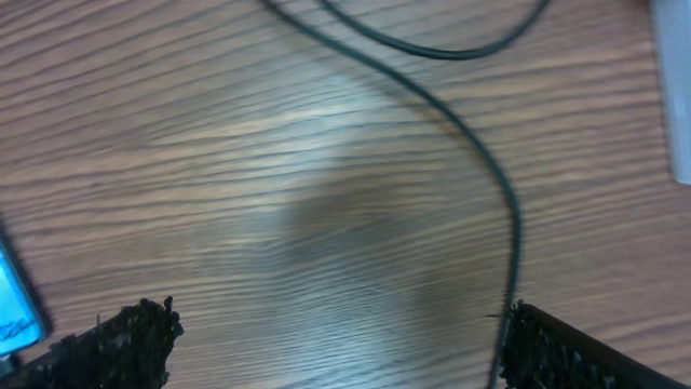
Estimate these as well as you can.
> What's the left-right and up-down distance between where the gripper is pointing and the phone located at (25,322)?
Left: 0.198 metres and down: 0.092 metres
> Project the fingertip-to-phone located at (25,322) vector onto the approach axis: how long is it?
About 0.090 metres
